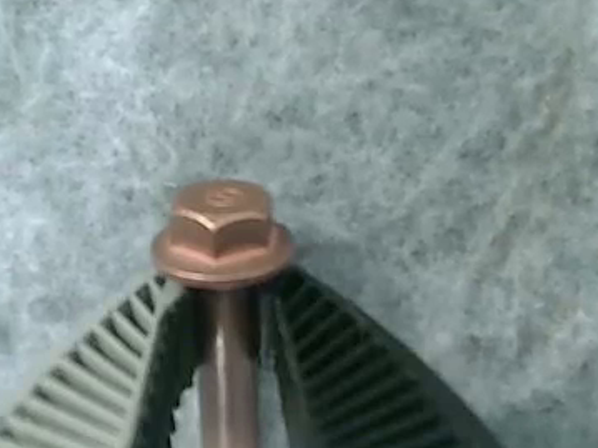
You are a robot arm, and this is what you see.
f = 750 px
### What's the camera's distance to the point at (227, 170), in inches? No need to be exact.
About 6 inches.

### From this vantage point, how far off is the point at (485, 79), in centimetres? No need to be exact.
About 14 centimetres.

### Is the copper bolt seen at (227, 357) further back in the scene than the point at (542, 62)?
No.

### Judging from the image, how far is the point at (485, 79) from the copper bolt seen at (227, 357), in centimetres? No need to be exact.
About 7 centimetres.

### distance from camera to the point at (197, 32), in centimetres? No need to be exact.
About 14 centimetres.

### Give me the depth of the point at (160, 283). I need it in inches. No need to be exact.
About 5 inches.

